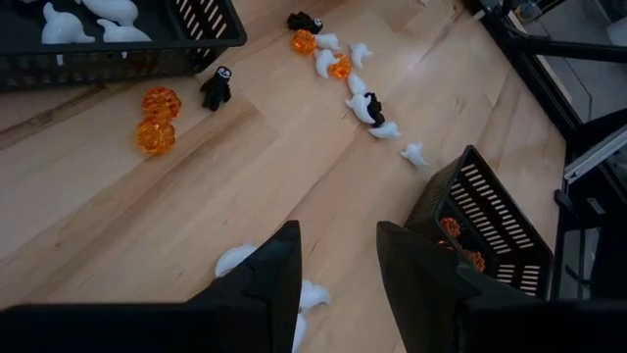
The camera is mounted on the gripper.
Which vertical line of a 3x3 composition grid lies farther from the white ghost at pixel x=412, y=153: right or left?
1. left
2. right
1.
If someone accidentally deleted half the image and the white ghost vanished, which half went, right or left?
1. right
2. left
1.
